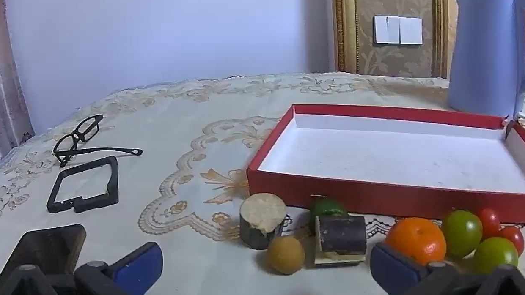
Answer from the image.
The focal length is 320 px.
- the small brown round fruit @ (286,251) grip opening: 25 mm
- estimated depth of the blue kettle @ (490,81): 404 mm
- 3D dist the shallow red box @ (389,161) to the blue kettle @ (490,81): 273 mm
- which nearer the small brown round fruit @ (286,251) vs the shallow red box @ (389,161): the small brown round fruit
